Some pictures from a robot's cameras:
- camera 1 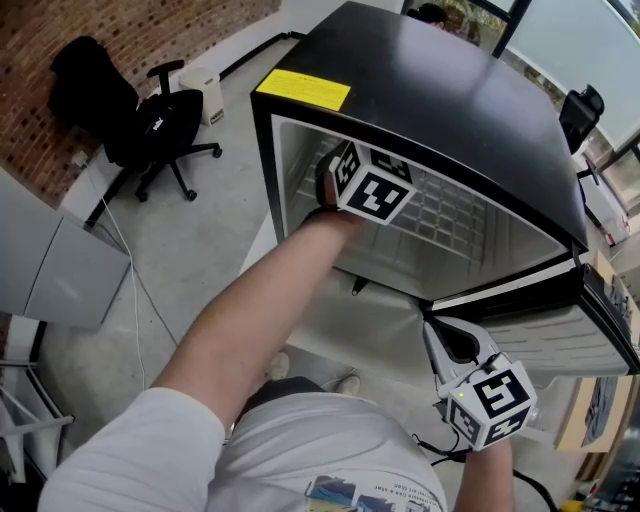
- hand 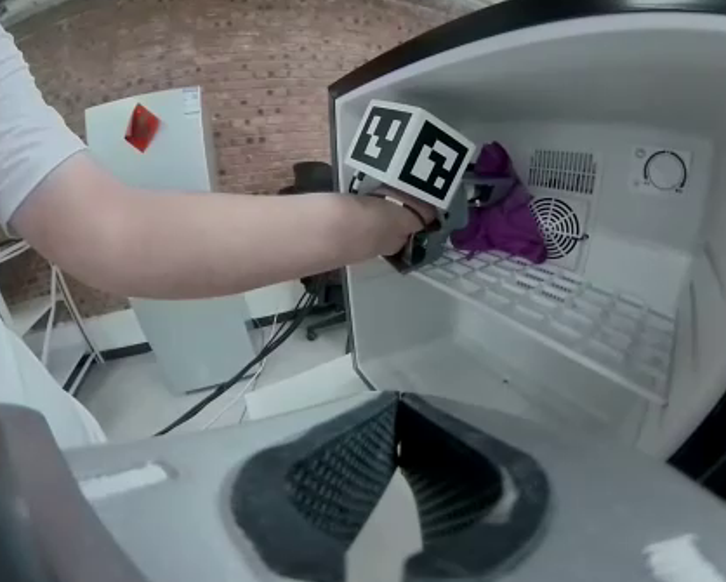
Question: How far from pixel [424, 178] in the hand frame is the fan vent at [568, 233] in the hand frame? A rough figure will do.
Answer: About 200 mm.

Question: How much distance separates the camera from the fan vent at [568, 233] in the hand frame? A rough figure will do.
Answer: About 244 mm.

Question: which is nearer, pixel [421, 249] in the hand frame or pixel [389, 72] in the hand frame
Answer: Pixel [389, 72] in the hand frame.

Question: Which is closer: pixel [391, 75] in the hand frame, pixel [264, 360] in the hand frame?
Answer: Pixel [391, 75] in the hand frame.

